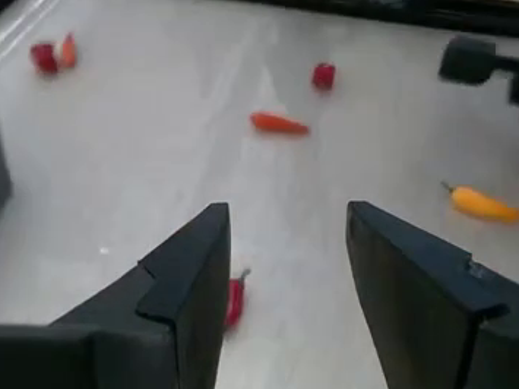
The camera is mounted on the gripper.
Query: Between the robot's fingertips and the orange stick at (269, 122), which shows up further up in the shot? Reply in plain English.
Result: In the shot, the orange stick at (269, 122) appears further up.
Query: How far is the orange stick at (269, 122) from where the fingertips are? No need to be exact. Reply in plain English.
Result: I estimate 34cm.
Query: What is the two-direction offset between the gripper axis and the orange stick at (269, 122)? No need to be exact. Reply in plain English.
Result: Shift 1cm to the right and 7cm down.
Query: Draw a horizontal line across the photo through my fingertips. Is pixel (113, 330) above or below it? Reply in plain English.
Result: In the photo, pixel (113, 330) is below the fingertips.
